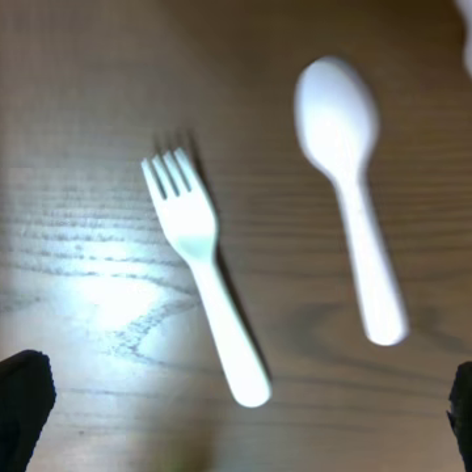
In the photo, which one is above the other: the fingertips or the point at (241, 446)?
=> The fingertips.
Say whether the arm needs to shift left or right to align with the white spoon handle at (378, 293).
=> Right.
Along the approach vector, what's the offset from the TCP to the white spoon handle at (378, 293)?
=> 13.3 cm.
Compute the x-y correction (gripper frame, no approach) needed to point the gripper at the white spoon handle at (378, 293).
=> 7.3 cm to the right, 5.8 cm down.
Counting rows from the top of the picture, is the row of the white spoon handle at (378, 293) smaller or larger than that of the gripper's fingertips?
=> Smaller.
